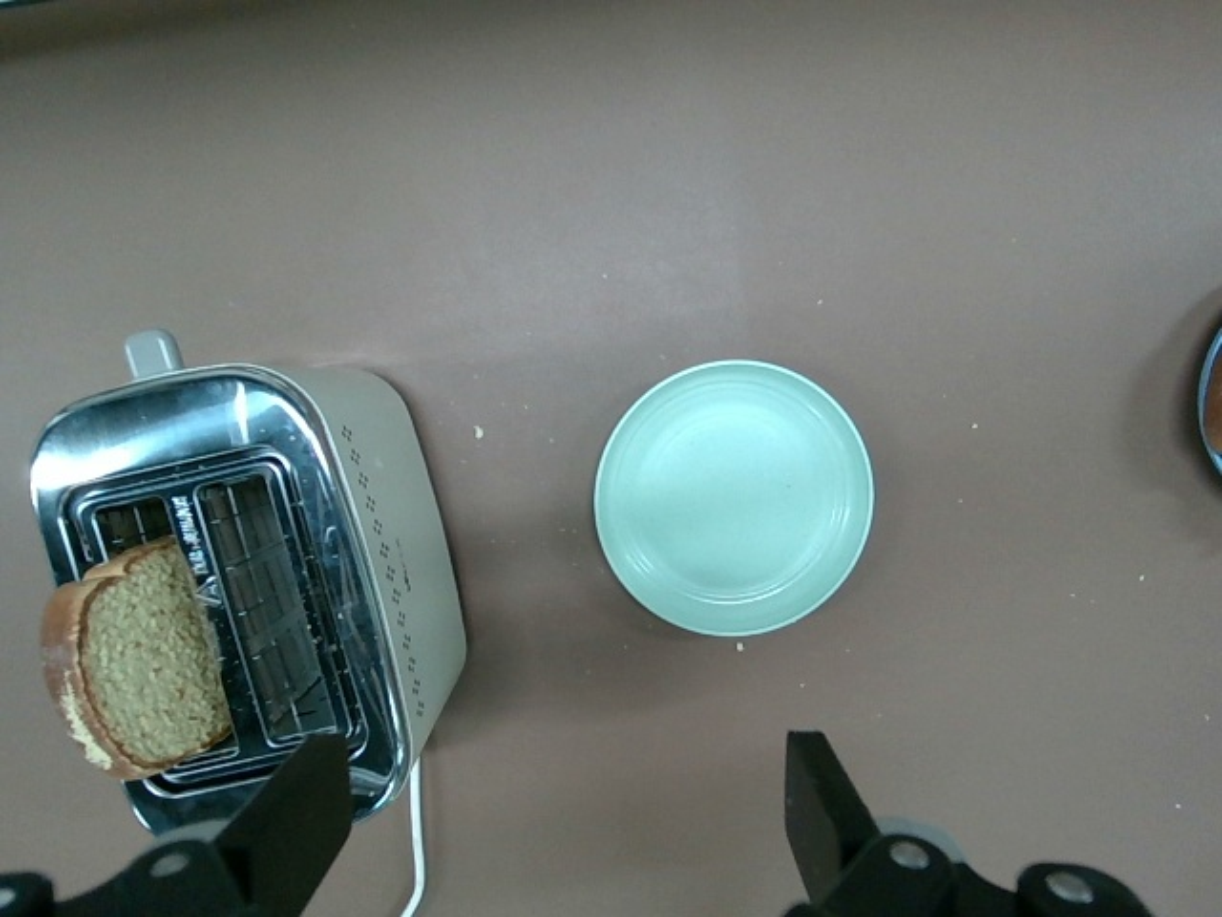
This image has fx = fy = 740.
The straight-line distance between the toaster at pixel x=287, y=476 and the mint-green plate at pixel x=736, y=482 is 30.8 centimeters.
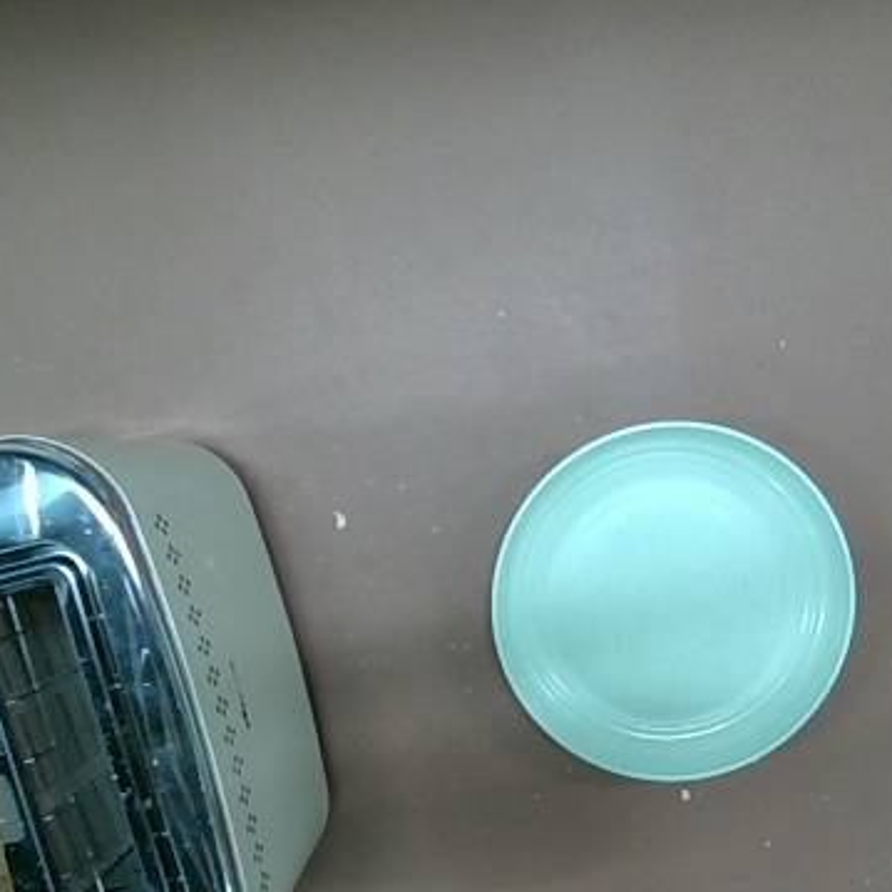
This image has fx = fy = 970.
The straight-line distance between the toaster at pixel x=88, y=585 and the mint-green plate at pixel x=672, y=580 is 30.4 centimeters.
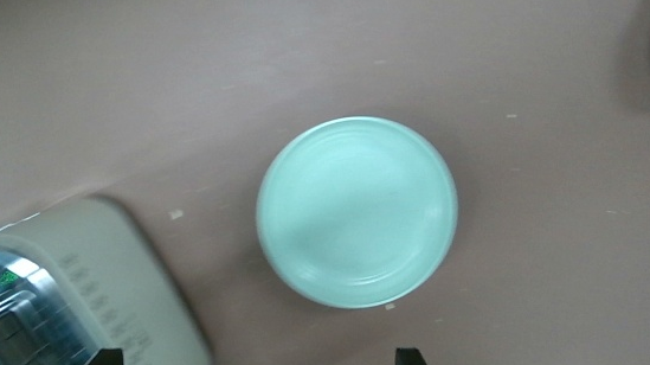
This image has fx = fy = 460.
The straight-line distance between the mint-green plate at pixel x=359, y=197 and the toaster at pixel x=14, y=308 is 31.9 centimeters.
